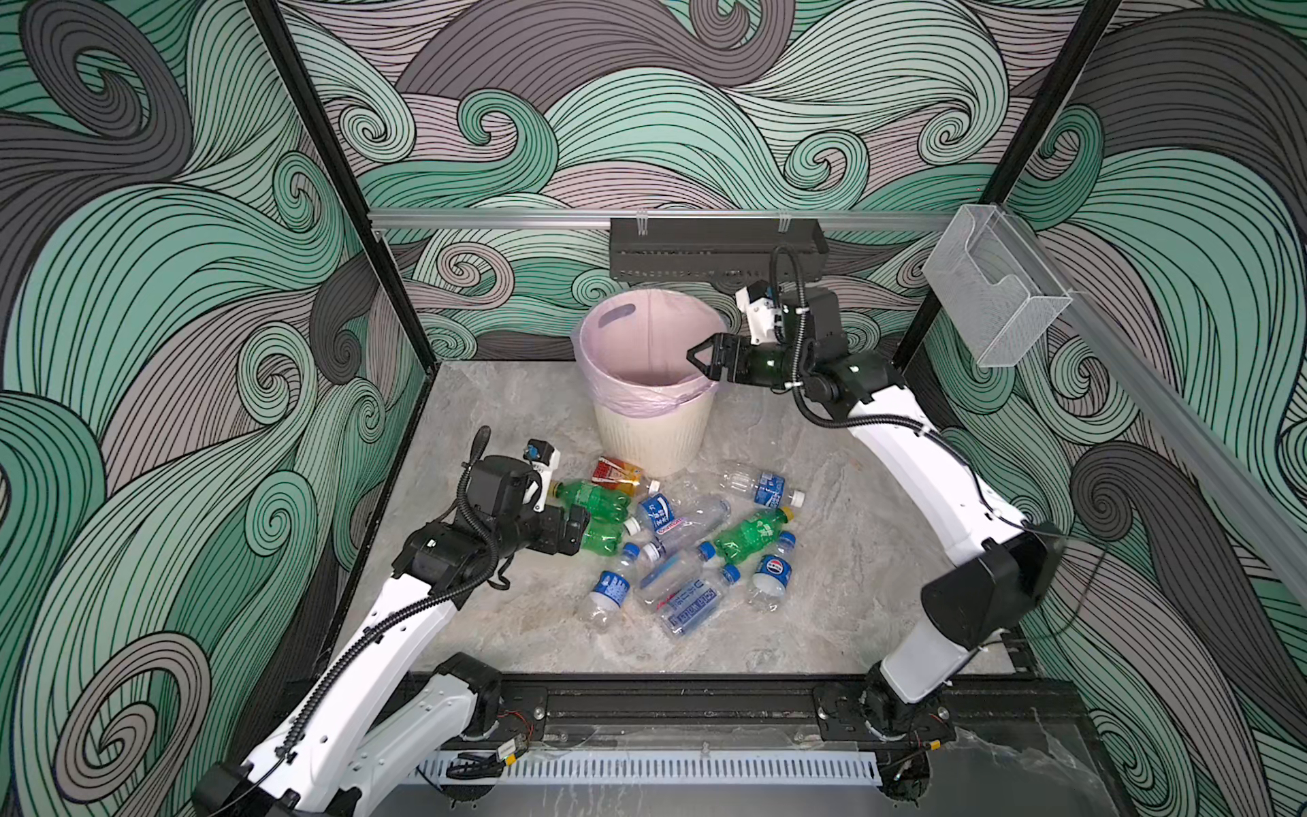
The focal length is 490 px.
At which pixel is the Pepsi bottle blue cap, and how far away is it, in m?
(772, 573), 0.832 m
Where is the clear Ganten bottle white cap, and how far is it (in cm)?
(683, 515), 92.3 cm
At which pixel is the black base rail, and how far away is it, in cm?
(982, 708), 76.5 cm
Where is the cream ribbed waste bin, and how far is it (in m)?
(674, 444), 0.931 m
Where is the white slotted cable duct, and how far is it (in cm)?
(841, 767), 70.7 cm
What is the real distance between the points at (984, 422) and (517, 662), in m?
0.977
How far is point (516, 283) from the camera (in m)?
1.112
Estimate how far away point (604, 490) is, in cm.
96.3
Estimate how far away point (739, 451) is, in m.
1.070
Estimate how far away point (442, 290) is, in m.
1.116
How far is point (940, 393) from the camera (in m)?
1.116
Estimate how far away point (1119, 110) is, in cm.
70.9
